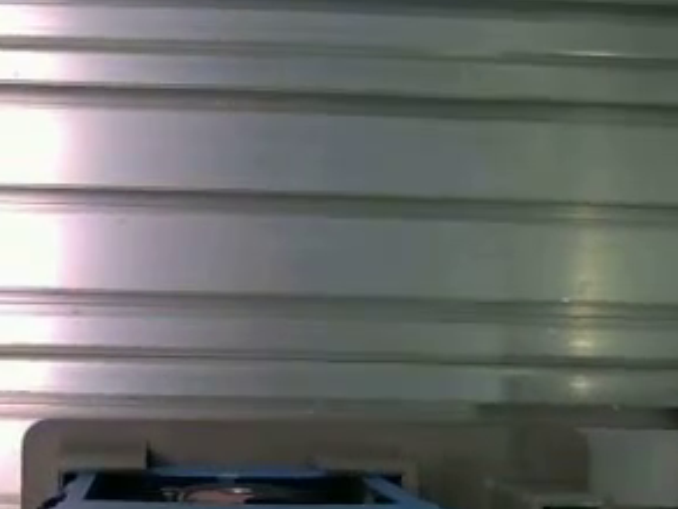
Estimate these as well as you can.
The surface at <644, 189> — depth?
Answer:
39.0 cm
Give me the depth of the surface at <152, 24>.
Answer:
35.8 cm
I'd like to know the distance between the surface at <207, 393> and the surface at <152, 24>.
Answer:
14.4 cm
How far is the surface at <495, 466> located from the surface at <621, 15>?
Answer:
18.4 cm
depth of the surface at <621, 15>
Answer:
39.4 cm
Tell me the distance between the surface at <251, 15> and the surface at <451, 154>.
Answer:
9.5 cm
